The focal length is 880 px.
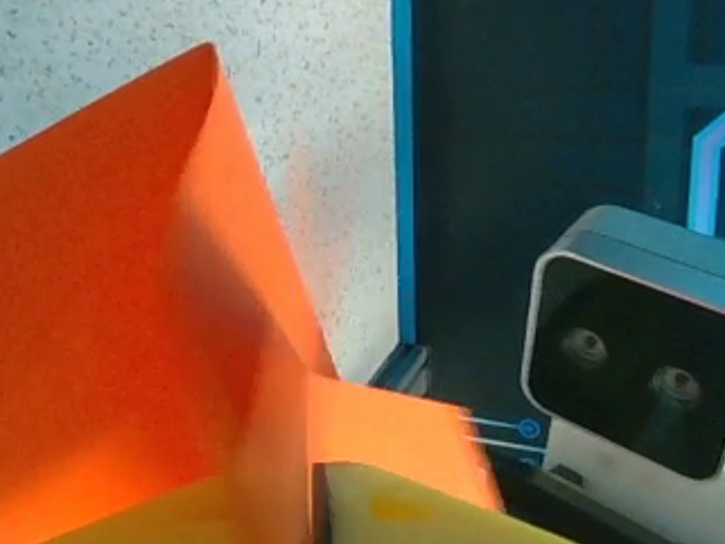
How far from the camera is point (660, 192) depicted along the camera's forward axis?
0.66m

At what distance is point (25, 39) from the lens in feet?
0.91

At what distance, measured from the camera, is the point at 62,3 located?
292 mm

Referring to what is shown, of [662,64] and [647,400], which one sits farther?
[662,64]

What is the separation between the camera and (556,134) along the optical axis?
2.201ft

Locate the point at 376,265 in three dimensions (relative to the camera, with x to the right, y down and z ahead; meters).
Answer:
(0.009, -0.006, 0.625)

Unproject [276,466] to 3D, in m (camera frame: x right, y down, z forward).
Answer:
(-0.008, 0.019, 0.087)

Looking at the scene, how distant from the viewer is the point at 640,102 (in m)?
0.64

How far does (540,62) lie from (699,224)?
0.538 feet

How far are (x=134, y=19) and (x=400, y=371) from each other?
428 mm

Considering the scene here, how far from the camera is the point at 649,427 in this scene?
0.18 m

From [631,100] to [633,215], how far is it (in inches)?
19.59

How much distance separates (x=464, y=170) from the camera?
2.317 ft

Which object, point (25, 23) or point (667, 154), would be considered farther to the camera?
point (667, 154)

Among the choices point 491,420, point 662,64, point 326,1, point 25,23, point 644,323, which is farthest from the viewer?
point 491,420

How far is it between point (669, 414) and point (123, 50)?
0.786 feet

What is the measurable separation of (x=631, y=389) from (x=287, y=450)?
0.11m

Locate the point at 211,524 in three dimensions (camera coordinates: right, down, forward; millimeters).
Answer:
(-13, 21, 76)

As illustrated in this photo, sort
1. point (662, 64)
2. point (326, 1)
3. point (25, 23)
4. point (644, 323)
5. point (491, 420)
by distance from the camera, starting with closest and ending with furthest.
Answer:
1. point (644, 323)
2. point (25, 23)
3. point (326, 1)
4. point (662, 64)
5. point (491, 420)

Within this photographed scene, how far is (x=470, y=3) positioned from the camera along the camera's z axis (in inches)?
25.96

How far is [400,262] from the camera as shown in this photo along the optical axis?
716 mm

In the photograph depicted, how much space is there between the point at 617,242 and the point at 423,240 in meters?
0.56

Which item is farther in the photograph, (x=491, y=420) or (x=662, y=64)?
(x=491, y=420)
